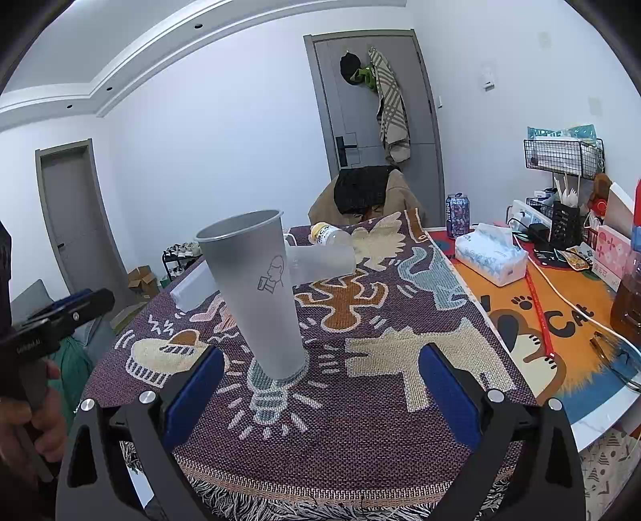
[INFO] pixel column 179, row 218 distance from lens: 200.1cm.
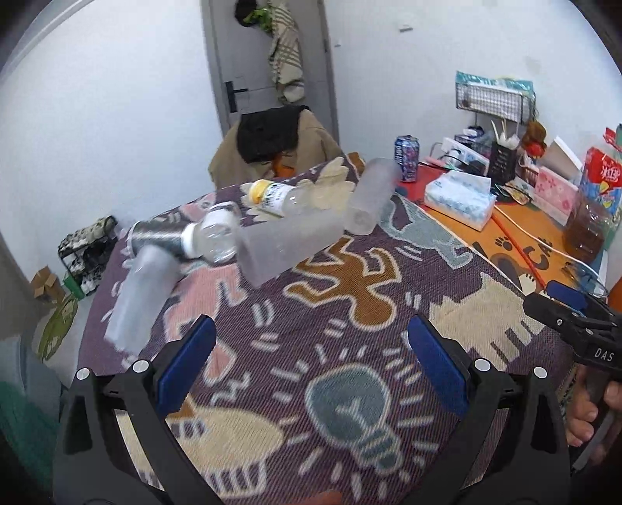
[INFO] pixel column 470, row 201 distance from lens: 37.1cm.
